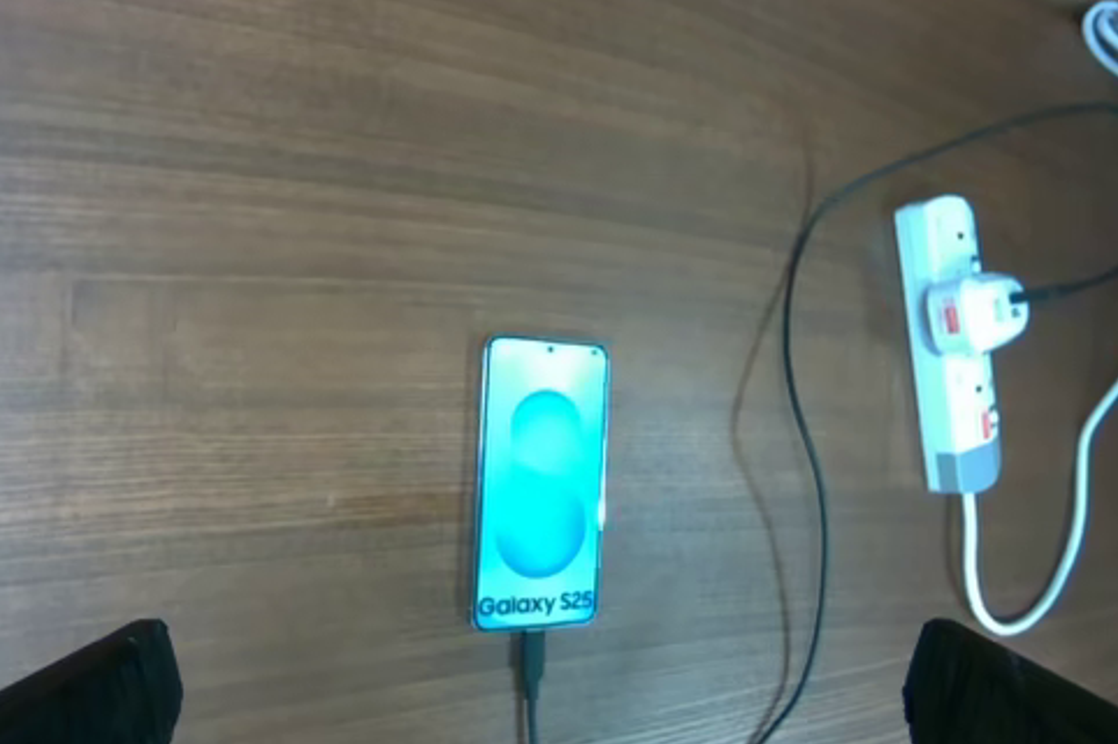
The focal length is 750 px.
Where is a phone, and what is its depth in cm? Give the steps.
Position in the image: (543, 378)
Endpoints: (535, 626), (547, 342)
Size in the image = √((547 − 535)² + (626 − 342)²) = 284 px
True size ≈ 14.4 cm
Distance = focal length × true size ÷ size in the image = 750 × 14.4 ÷ 284 = 38.0 cm
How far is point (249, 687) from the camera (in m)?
0.323
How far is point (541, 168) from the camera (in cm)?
39.4
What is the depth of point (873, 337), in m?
0.513
